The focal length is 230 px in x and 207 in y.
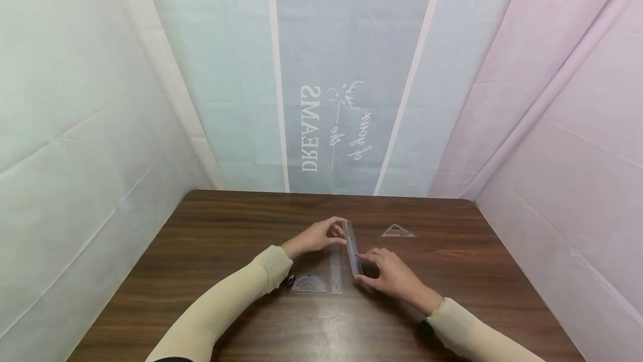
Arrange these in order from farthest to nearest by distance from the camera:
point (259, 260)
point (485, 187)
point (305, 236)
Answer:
point (485, 187) > point (305, 236) > point (259, 260)

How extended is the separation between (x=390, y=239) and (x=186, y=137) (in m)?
0.657

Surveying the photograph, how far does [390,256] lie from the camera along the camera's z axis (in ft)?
1.674

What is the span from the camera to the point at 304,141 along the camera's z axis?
0.662 metres

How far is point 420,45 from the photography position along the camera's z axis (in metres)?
0.500

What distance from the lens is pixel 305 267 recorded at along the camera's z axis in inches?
23.78

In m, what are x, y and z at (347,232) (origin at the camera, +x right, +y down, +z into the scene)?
(0.080, 0.153, 0.621)

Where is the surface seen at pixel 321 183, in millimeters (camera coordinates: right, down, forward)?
(13, 9, 776)

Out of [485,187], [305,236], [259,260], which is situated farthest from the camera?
[485,187]

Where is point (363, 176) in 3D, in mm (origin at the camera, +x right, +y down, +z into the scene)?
(148, -17, 752)

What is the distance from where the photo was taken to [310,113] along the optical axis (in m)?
0.604

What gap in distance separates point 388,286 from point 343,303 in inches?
4.86

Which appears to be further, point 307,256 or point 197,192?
point 197,192

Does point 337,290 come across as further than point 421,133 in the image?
No

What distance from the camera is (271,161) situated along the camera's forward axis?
2.337 ft

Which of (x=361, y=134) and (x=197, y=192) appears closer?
(x=361, y=134)

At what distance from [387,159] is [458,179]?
0.263 meters

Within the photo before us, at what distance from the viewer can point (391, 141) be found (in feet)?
2.172

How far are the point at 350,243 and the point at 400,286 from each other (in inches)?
6.63

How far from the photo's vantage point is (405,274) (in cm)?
47.6

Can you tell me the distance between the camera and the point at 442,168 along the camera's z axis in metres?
0.726

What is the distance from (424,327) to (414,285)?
4.80 inches

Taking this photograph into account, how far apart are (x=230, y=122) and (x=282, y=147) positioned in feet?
0.515
